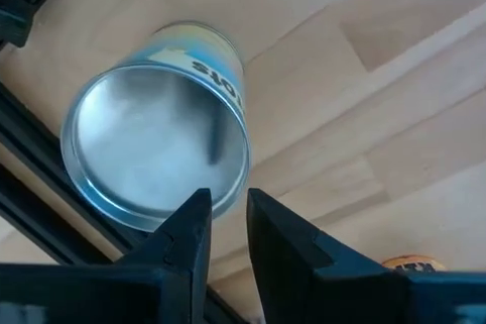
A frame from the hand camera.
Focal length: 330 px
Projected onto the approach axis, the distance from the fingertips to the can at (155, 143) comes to 1.5 centimeters.
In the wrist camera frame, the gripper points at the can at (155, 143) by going up.
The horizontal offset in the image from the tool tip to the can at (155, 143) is 2.5 centimeters left.
